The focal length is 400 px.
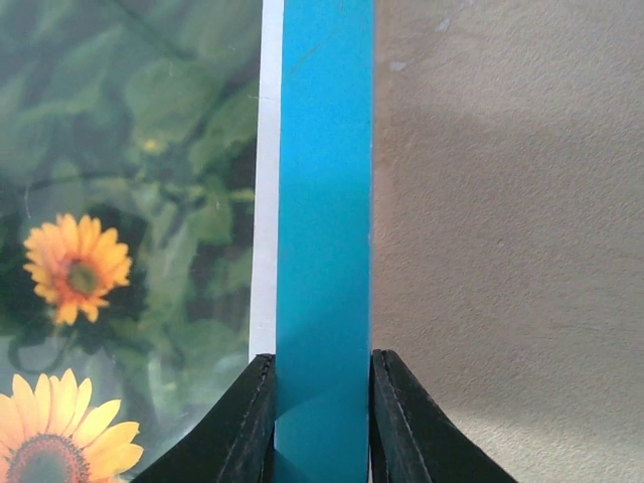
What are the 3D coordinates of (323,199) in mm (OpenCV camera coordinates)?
(0, -8, 84)

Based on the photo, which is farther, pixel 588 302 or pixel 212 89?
pixel 212 89

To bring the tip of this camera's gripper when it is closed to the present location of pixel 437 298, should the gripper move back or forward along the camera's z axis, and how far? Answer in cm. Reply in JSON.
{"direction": "forward", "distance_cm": 2.6}

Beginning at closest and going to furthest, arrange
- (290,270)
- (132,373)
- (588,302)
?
(290,270) → (588,302) → (132,373)

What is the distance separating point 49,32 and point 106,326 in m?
0.120

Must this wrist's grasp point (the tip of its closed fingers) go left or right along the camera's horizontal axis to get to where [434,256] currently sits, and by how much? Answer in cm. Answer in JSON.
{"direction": "right", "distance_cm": 3.4}

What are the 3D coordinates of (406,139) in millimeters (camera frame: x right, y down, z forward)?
(27, -32, 126)

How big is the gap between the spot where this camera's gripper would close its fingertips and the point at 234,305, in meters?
0.045

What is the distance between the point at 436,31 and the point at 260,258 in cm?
9.3

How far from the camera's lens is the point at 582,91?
0.117 meters

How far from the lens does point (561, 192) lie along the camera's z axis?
0.383ft

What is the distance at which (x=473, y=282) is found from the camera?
0.120m

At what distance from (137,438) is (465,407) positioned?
108 millimetres

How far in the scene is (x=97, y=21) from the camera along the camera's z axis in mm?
151

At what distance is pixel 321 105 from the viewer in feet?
0.283

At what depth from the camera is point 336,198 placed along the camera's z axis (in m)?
0.085

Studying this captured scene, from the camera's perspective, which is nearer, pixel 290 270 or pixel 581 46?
pixel 290 270

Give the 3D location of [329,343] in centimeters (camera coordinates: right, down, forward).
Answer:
(0.2, 2.2, 8.2)

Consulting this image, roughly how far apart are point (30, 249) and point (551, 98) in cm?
18.7

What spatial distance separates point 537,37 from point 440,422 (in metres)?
0.119

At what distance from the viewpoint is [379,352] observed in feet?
0.295

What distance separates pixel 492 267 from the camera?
11.9cm

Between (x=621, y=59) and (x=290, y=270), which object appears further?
(x=621, y=59)

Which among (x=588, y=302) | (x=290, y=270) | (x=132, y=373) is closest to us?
(x=290, y=270)

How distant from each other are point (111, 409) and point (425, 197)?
128mm

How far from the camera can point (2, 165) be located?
0.506 ft

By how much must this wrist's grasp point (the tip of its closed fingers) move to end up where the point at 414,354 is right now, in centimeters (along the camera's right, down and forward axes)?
(2.8, 0.2, 2.6)
